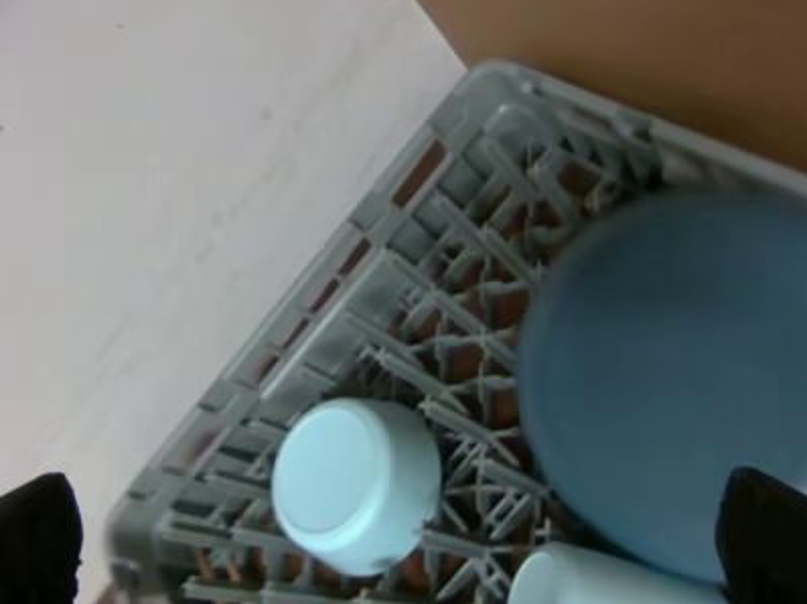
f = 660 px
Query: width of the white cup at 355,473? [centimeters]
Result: around 11 cm
